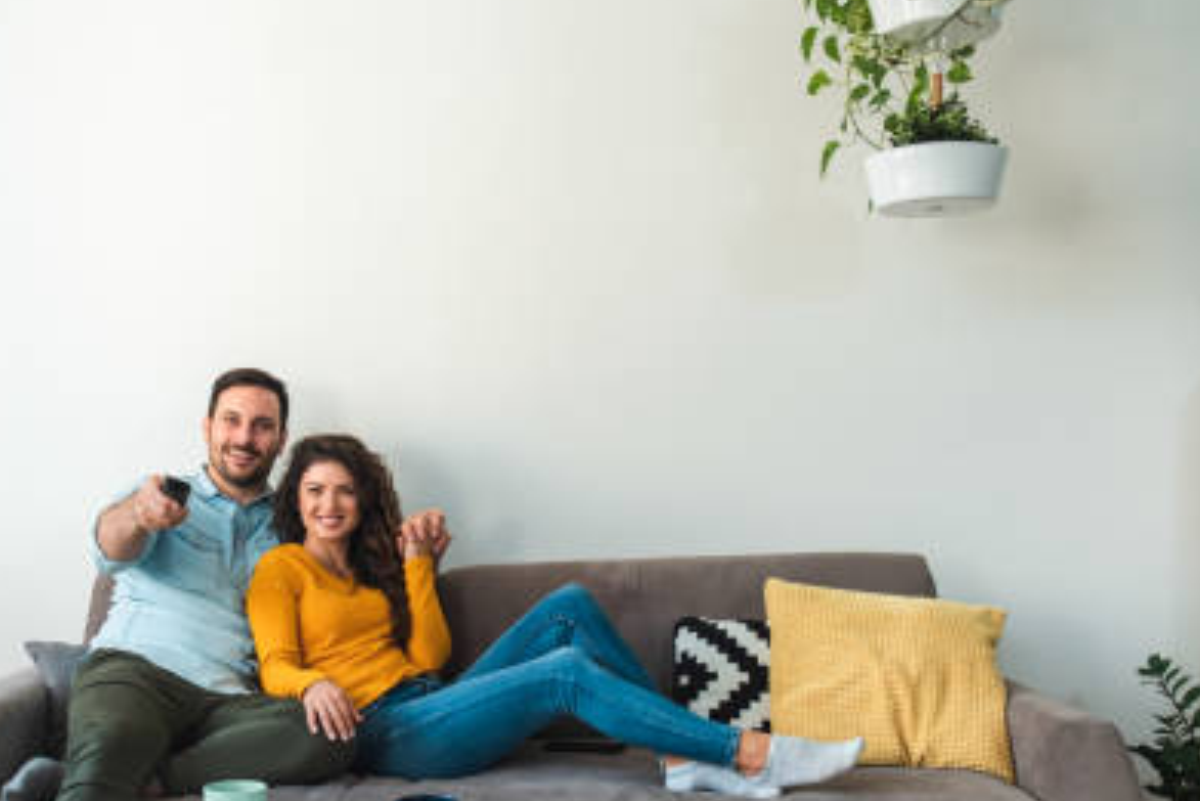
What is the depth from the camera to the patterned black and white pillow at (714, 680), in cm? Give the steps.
Edge pixels: (729, 618), (729, 725)
Actual span across the view ≈ 22.1 cm
Span in the image = 725 - 618 = 107 px
Focal length ≈ 1350 px
Depth = focal length * actual span / span in the image = 1350 * 22.1 / 107 = 278.8 cm
